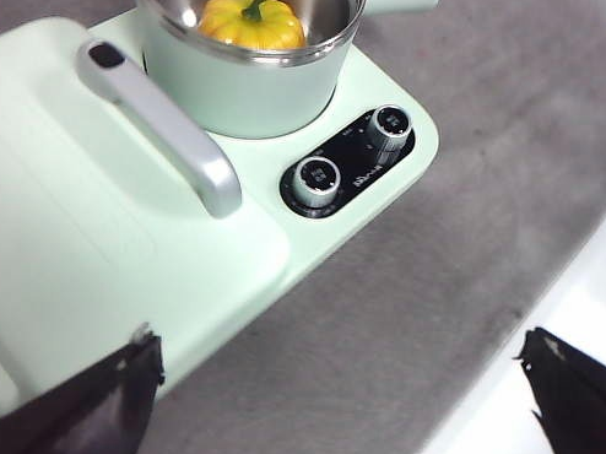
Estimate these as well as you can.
horizontal and vertical fingertip correction for the yellow-orange pumpkin near (250, 21): 65 millimetres left; 61 millimetres up.
forward TCP travel left to the yellow-orange pumpkin near (250, 21): 300 millimetres.
